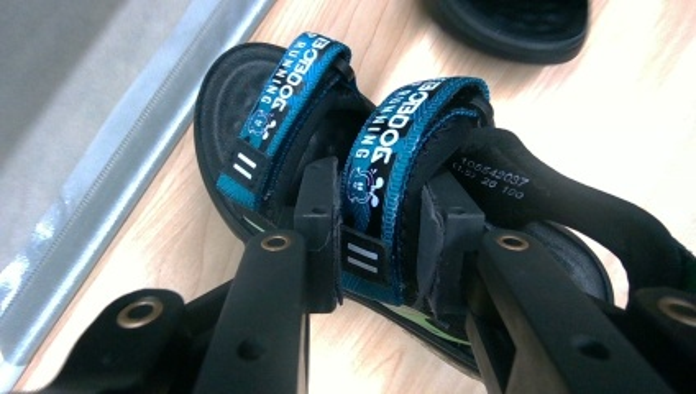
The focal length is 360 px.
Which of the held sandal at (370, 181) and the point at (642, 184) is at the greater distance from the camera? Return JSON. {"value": "point at (642, 184)"}
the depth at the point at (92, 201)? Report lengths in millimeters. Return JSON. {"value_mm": 203}
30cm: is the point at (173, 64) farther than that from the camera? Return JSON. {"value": false}
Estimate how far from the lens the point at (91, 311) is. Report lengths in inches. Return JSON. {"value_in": 7.8}
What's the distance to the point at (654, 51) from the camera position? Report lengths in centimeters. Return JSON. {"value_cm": 20.1}
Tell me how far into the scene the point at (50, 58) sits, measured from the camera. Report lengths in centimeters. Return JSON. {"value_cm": 21.4}
